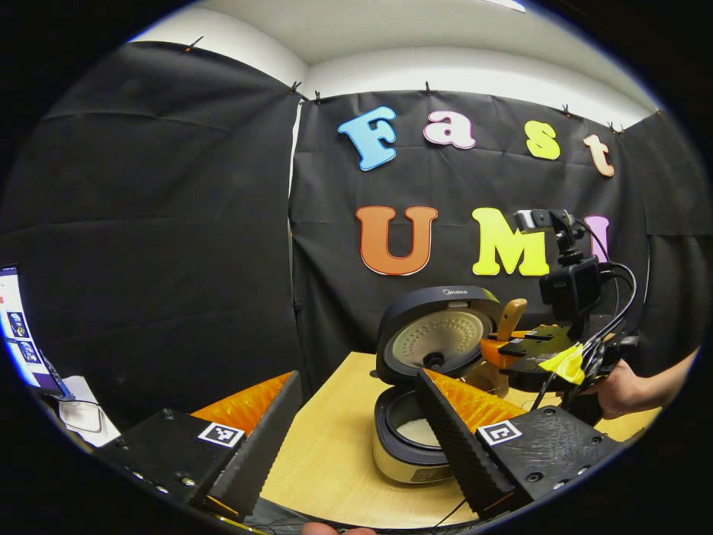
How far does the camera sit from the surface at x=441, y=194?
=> Roughly 0.859m
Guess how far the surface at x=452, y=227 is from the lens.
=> Roughly 0.855m
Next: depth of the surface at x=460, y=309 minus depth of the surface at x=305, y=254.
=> Roughly -0.651m
